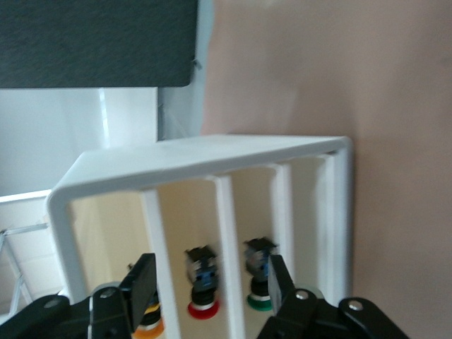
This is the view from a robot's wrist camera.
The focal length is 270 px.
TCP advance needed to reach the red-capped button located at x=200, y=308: 15.1 centimetres.
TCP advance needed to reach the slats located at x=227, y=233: 10.2 centimetres.
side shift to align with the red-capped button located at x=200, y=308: Left: 2.3 centimetres.
